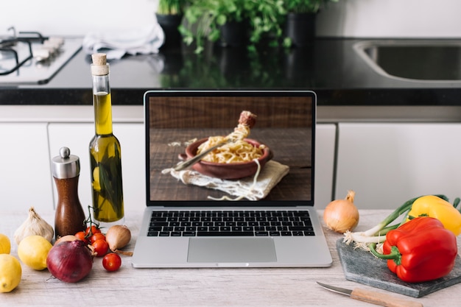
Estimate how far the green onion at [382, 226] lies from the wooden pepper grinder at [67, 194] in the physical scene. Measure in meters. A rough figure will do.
~0.5 m
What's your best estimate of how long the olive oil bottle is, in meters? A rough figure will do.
~0.3 m
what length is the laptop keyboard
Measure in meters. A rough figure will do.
~0.3 m
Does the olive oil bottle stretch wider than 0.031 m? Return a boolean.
true
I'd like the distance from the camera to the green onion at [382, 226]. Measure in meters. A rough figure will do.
~1.5 m
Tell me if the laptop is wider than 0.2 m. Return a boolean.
true
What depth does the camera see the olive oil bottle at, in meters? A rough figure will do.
~1.5 m
